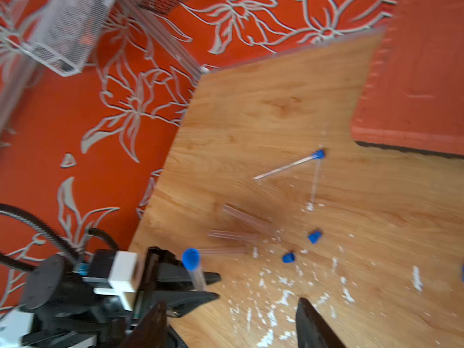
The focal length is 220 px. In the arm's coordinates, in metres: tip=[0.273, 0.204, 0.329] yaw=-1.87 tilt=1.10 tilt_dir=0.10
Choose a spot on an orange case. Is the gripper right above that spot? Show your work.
Orange case: pixel (439, 101)
Spot straight below the gripper: (369, 315)
Error right in the image ≈ 0.156 m
Error up in the image ≈ 0.240 m
Image right, in the arm's axes = (cos(yaw), sin(yaw)) = (cos(-1.87), sin(-1.87)) = (-0.295, -0.956)
Image up, in the arm's axes = (-sin(yaw), cos(yaw)) = (0.956, -0.295)
Move = error right · image right + error up · image up = 0.156 · (-0.295, -0.956) + 0.240 · (0.956, -0.295) = (0.183, -0.220) m
Goal = tip + move = (0.273, 0.204) + (0.183, -0.220) = (0.456, -0.016) m
Length of the move = √(0.183² + (-0.220)²) = 0.286 m
Lined up (within 0.02 m)? 0.286 ≥ 0.02, so no
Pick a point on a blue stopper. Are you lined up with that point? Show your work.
Blue stopper: pixel (191, 256)
Spot straight below the gripper: (369, 315)
Error right in the image ≈ -0.160 m
Error up in the image ≈ 0.061 m
Image right, in the arm's axes = (cos(yaw), sin(yaw)) = (cos(-1.87), sin(-1.87)) = (-0.295, -0.956)
Image up, in the arm's axes = (-sin(yaw), cos(yaw)) = (0.956, -0.295)
Move = error right · image right + error up · image up = -0.160 · (-0.295, -0.956) + 0.061 · (0.956, -0.295) = (0.106, 0.135) m
Goal = tip + move = (0.273, 0.204) + (0.106, 0.135) = (0.379, 0.339) m
Length of the move = √(0.106² + 0.135²) = 0.172 m
Lined up (within 0.02 m)? 0.172 ≥ 0.02, so no
